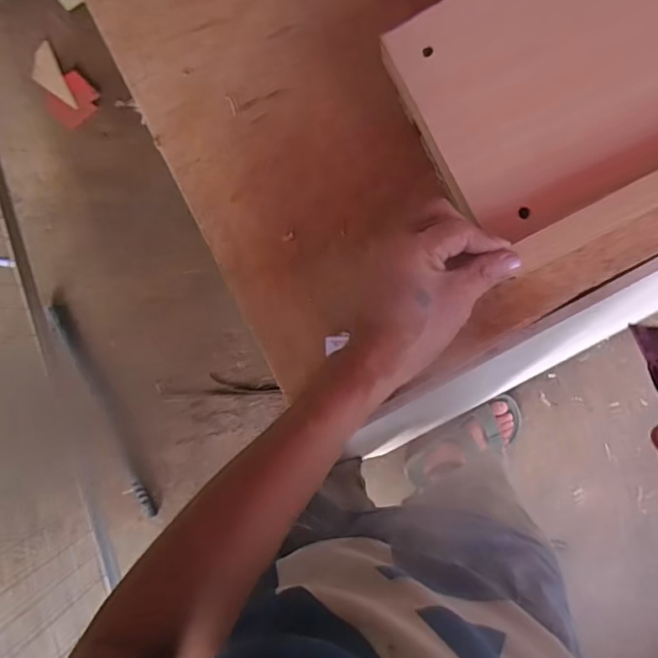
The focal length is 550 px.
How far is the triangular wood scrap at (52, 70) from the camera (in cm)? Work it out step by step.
Edge pixels: (43, 40), (75, 109)
Actual size ≈ 17.4 cm
Size in pixels = √((75 - 43)² + (109 - 40)²) = 76 px
Depth = focal length × actual size / size in pixels = 550 × 17.4 / 76 = 125.9 cm
